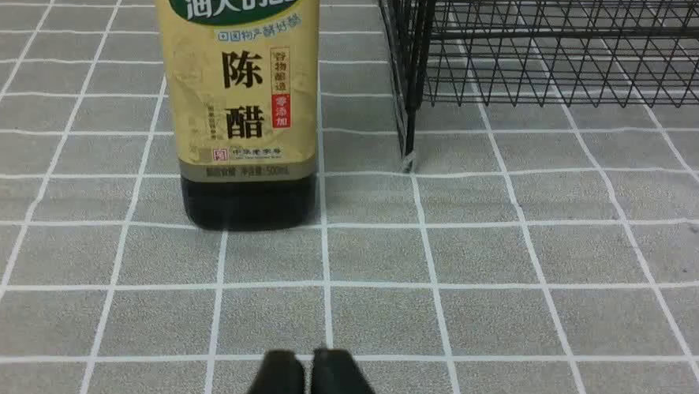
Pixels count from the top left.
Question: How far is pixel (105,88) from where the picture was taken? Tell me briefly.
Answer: The camera is separated from pixel (105,88) by 43.6 centimetres.

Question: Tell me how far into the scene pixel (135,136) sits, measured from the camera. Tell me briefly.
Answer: Pixel (135,136) is at a depth of 39.8 centimetres.

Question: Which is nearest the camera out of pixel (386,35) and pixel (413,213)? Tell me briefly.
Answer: In the comparison between pixel (386,35) and pixel (413,213), the closer to the camera is pixel (413,213).

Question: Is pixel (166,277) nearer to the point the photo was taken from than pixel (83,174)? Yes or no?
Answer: yes

